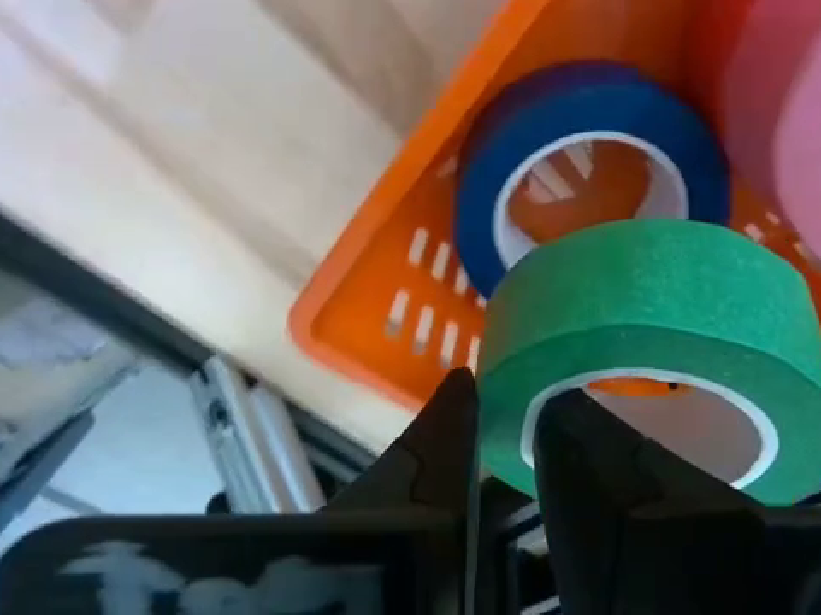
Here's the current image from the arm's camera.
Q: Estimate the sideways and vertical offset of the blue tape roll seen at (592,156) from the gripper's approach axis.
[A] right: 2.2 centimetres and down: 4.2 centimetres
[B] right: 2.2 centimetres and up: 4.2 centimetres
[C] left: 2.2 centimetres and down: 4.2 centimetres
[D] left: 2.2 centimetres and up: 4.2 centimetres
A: [B]
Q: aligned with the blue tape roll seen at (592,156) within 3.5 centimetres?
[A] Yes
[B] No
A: [B]
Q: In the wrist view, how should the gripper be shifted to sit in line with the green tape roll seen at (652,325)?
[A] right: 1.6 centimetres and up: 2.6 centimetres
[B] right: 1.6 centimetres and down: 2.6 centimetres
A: [A]
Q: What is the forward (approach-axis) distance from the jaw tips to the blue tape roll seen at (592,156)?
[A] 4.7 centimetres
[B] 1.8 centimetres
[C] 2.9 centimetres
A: [A]
